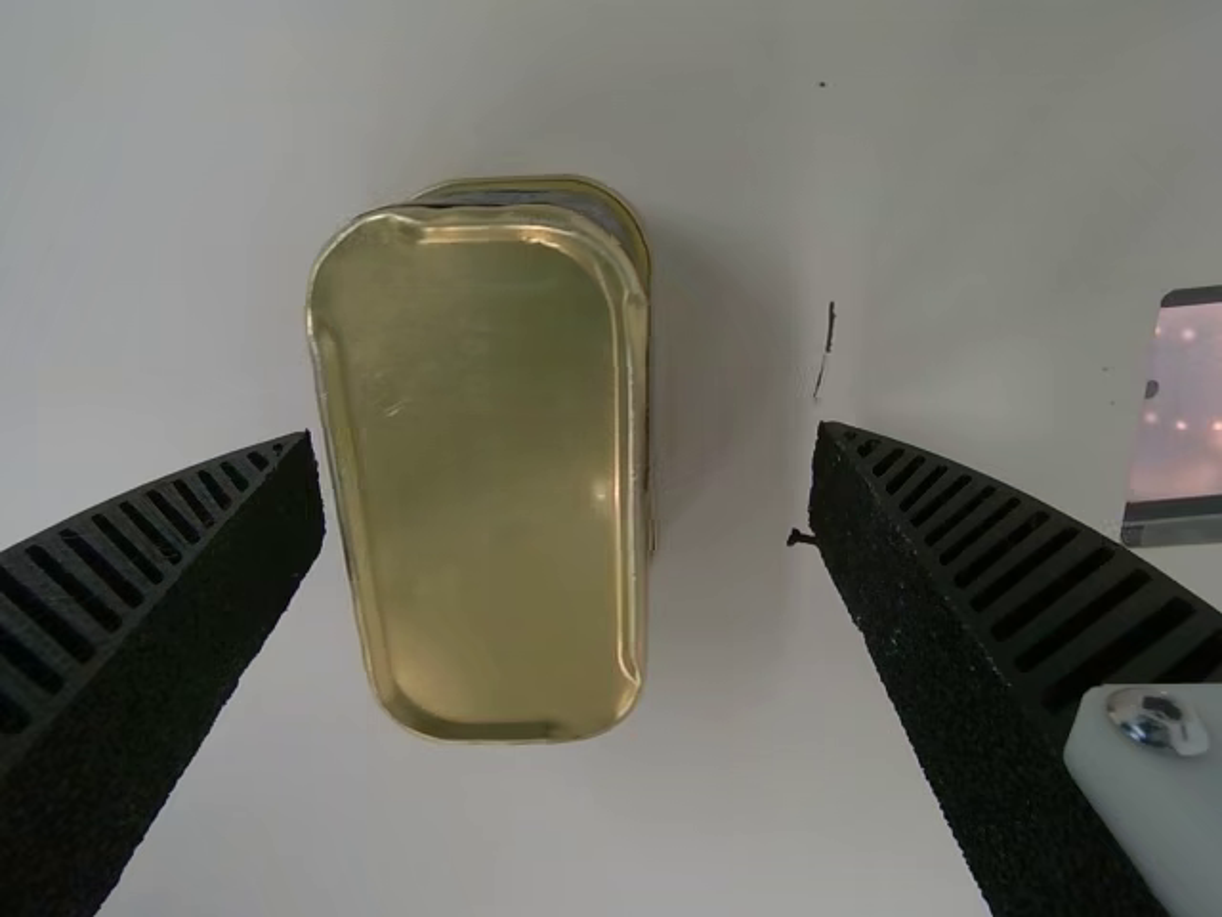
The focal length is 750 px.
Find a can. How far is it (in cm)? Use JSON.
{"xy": [478, 314], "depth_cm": 10.9}
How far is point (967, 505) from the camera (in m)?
0.093
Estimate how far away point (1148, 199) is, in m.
0.147
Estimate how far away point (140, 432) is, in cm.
17.2
